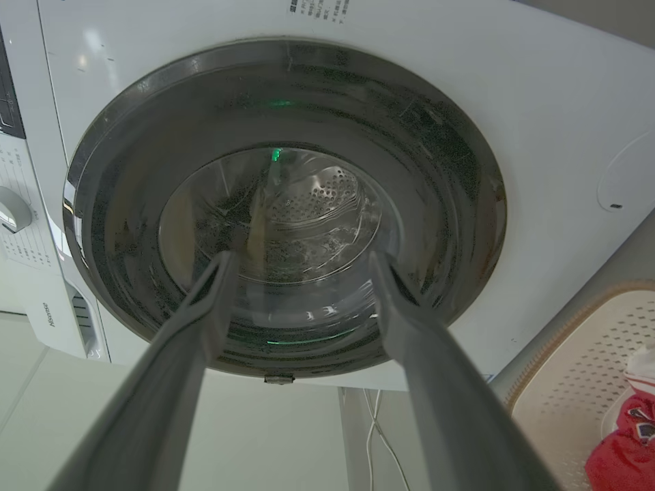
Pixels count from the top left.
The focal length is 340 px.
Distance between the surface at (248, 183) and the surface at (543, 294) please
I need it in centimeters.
47.2
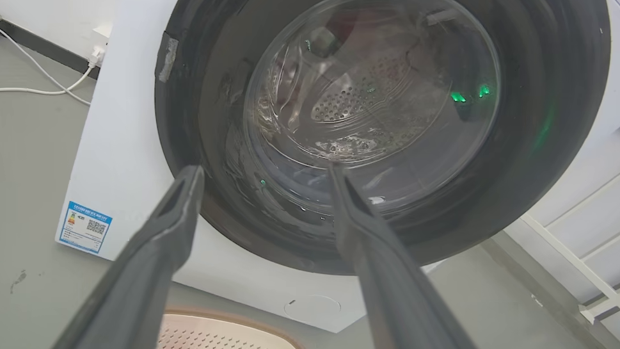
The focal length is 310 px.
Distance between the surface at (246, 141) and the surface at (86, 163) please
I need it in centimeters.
23.5
